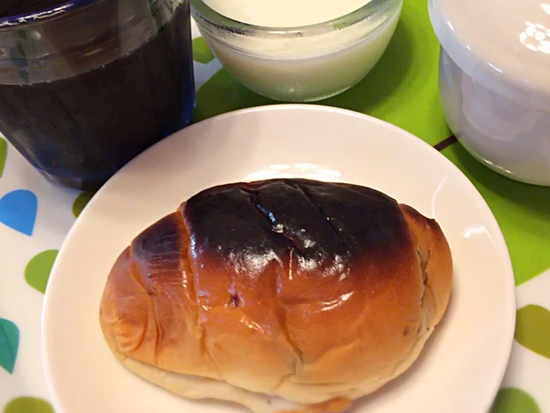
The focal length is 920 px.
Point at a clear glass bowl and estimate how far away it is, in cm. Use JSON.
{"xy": [310, 44], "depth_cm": 35.8}
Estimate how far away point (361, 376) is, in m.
0.290
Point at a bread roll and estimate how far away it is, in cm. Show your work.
Position in the image: (280, 295)
Edge pixels: (100, 314), (449, 277)
Size in pixels = √((449 − 100)² + (314 − 277)²) = 351 px
Actual size ≈ 11.2 cm
Distance from the camera = focal length × actual size / size in pixels = 920 × 11.2 / 351 = 29.4 cm
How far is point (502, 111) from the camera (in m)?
0.321
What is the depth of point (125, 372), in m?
0.308
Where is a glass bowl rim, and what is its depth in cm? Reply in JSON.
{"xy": [316, 26], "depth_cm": 35.1}
